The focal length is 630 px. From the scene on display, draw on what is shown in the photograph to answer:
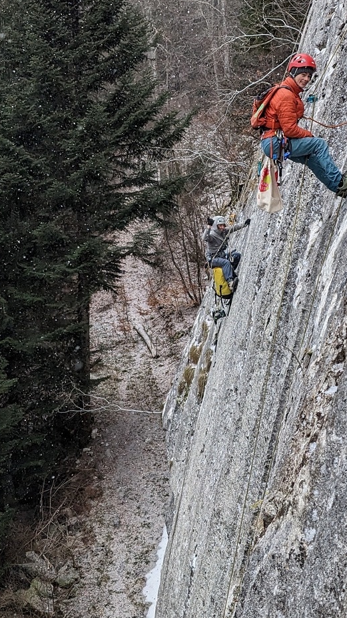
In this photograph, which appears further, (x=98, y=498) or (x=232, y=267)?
(x=98, y=498)

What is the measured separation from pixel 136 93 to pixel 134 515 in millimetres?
11928

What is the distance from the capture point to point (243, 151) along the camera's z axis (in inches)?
763

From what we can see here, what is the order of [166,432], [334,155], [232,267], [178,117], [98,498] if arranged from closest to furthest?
[334,155] → [232,267] → [166,432] → [98,498] → [178,117]

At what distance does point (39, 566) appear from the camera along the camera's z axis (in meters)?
15.6

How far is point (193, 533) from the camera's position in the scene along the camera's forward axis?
30.6 feet

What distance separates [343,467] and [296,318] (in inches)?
83.4

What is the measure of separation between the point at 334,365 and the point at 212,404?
17.4 ft

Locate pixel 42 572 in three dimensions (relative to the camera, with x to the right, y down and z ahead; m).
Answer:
(-3.05, 6.17, 15.49)

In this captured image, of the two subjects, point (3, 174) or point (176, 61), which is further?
point (176, 61)

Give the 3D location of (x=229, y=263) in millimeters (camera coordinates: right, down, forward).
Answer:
(917, -746, 10169)

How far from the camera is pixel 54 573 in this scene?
15536 millimetres

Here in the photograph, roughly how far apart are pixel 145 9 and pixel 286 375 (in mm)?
27343

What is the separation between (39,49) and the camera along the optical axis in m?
17.3

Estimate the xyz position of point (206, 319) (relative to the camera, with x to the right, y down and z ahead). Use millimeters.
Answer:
(686, 189, 12968)

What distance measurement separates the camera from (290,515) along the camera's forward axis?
4.95m

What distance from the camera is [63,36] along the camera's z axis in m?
18.4

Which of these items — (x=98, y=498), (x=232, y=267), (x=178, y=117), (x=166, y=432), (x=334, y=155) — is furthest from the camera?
(x=178, y=117)

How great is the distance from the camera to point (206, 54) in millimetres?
28352

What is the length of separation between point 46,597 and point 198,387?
6630 millimetres

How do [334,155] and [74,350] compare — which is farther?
[74,350]

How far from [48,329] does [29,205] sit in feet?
11.9

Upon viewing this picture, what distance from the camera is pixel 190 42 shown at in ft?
105
